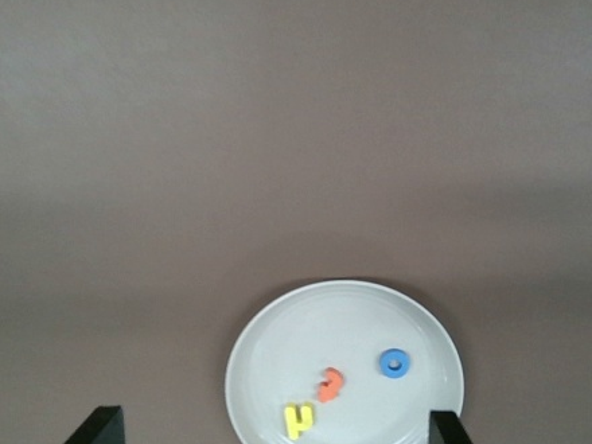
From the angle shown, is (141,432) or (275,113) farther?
(141,432)

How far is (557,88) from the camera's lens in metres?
0.392

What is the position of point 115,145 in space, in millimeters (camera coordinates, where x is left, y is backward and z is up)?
(146, -427, 61)

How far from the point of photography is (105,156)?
42.9 centimetres

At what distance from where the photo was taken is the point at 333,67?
40.2cm

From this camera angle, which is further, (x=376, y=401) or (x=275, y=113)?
(x=376, y=401)

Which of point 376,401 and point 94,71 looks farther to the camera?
point 376,401

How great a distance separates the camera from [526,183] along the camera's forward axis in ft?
1.335

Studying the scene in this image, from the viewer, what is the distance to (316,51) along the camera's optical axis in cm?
40.0

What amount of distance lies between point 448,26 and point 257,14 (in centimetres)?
14.5

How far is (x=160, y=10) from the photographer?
1.324 ft

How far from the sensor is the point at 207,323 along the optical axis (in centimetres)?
45.1

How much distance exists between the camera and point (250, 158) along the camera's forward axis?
0.420 metres

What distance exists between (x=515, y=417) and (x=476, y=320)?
0.324 feet

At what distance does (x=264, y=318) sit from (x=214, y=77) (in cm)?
19.6

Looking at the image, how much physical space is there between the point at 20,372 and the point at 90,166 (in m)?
0.203

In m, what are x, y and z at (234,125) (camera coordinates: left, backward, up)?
(0.048, -0.416, 0.076)
